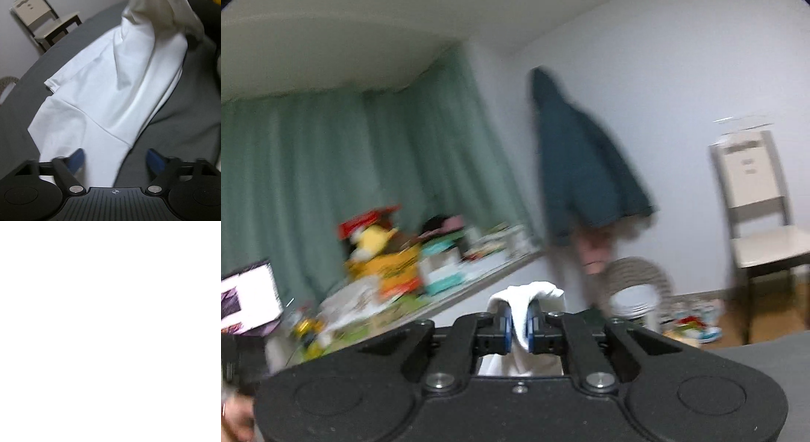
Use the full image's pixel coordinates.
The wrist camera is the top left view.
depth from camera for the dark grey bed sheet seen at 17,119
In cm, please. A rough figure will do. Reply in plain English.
The dark grey bed sheet seen at 17,119 sits 32 cm from the camera.

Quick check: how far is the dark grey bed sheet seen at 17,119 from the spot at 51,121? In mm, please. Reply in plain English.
The dark grey bed sheet seen at 17,119 and the spot at 51,121 are 180 mm apart.

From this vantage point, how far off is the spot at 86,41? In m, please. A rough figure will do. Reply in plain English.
The spot at 86,41 has a depth from the camera of 0.37 m.

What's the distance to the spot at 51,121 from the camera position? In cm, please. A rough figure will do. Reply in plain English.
Seen from the camera, the spot at 51,121 lies at a depth of 22 cm.

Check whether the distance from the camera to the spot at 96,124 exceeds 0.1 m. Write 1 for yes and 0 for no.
1

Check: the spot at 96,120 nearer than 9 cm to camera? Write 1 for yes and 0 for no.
0

